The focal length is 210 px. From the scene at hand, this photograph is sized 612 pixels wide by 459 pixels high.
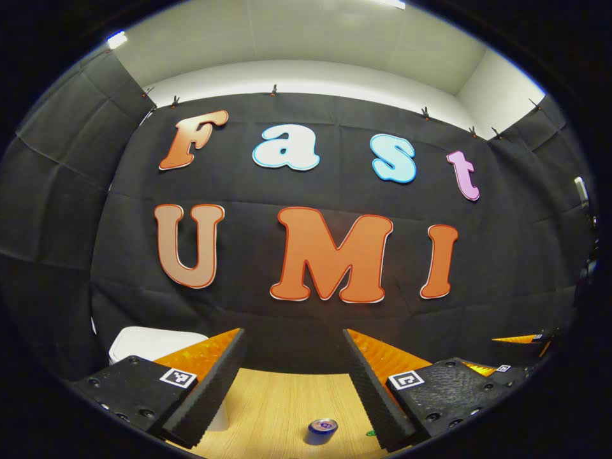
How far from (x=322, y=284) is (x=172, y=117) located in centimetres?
117.3

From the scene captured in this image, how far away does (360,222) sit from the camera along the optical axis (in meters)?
0.649

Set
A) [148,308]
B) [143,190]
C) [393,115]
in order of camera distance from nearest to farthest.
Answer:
[148,308]
[143,190]
[393,115]

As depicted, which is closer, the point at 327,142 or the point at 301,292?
the point at 301,292

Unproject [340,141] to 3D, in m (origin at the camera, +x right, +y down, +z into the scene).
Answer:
(0.138, -0.391, 0.725)

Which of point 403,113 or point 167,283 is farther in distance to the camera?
point 403,113

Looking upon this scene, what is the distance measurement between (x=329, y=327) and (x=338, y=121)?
0.910 m

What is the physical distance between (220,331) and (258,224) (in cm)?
47.4

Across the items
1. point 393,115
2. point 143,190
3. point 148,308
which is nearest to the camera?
point 148,308

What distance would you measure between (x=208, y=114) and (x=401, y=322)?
1.313m

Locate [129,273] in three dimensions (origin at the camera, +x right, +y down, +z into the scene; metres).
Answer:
(-0.719, 0.201, 0.583)

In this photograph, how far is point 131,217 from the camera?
24.79 inches

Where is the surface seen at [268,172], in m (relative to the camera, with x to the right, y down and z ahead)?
(-0.132, -0.235, 0.702)

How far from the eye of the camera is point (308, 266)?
2.078 ft

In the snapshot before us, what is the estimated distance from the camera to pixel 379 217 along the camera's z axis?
0.655m

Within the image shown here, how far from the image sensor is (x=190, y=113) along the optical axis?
763 mm

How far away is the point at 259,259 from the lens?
64.3 centimetres

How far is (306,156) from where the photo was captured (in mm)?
714

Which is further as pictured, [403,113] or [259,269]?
[403,113]

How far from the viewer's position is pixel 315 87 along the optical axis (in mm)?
830

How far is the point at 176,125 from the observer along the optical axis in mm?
742

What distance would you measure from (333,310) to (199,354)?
0.598 meters

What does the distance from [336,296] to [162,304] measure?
666 millimetres
